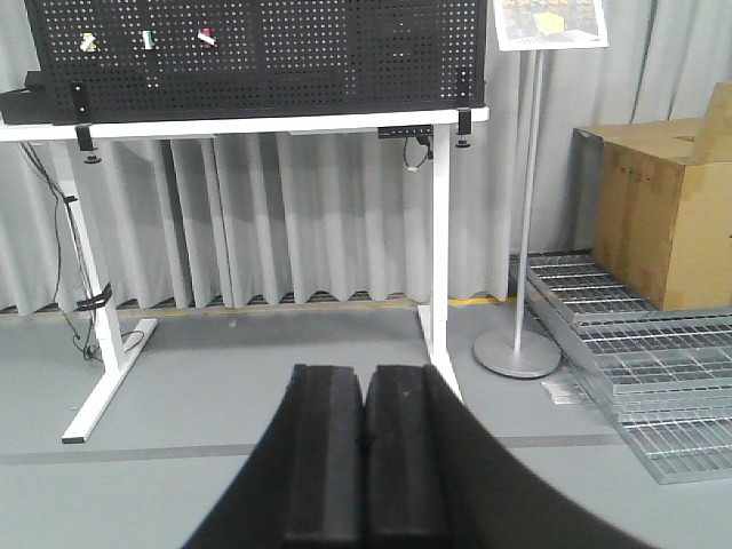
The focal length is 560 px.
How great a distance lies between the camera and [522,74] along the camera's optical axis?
202.0cm

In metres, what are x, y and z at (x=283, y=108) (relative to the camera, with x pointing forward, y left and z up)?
(1.321, 0.191, 0.346)

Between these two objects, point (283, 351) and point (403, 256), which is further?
point (403, 256)

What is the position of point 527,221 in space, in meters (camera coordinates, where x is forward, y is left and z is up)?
(1.704, -0.487, 0.106)

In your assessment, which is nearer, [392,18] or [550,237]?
[392,18]

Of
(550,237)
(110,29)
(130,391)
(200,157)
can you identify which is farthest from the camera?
(550,237)

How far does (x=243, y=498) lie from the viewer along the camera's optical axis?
0.255ft

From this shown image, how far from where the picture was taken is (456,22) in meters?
1.275

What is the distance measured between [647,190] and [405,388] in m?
1.840

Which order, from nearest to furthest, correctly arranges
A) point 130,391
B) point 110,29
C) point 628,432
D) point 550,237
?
point 110,29, point 628,432, point 130,391, point 550,237

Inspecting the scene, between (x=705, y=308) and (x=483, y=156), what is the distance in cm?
86.7

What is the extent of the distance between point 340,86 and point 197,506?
1029mm

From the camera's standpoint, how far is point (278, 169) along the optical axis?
6.816 feet

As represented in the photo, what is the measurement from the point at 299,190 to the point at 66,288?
997 millimetres

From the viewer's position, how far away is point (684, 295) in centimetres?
167.7

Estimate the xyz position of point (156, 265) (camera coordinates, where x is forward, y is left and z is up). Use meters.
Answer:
(2.224, 0.816, -0.037)

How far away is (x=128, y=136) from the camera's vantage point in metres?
1.303

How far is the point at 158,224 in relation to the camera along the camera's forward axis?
2161mm

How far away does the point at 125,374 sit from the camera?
1.876 meters

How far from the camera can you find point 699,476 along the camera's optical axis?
1.337 meters

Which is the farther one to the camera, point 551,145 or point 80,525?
point 551,145

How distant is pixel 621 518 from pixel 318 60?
47.77 inches

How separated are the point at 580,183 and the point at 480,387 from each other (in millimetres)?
1018
